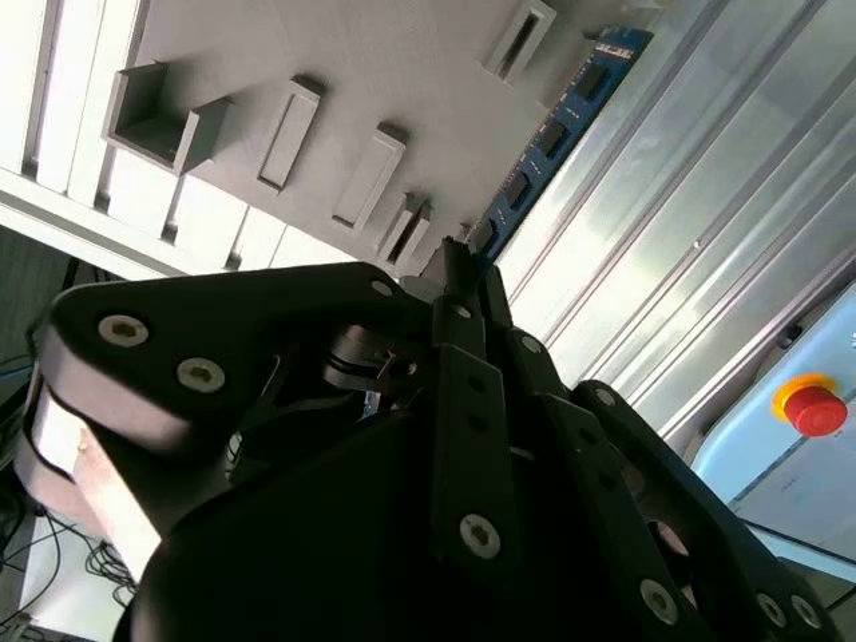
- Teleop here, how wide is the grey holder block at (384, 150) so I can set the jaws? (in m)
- About 0.017 meters.
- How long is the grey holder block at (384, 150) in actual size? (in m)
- I make the grey holder block at (384, 150) about 0.055 meters.
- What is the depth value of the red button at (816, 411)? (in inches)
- The red button at (816, 411) sits about 11.8 inches away.
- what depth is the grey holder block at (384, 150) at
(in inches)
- It's about 10.6 inches away.
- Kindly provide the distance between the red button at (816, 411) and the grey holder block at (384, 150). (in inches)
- ~11.2 inches
